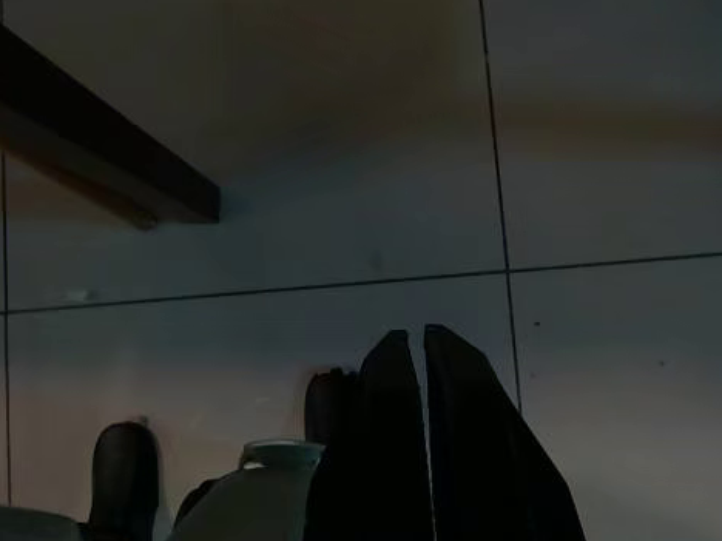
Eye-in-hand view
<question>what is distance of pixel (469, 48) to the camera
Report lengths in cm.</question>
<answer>70.1 cm</answer>
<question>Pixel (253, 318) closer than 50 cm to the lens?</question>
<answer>No</answer>
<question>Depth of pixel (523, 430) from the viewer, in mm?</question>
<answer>78 mm</answer>
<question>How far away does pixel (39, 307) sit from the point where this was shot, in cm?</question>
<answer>70.8 cm</answer>
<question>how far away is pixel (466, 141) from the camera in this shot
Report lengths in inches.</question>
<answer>27.2 in</answer>
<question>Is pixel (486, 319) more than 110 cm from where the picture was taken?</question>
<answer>No</answer>
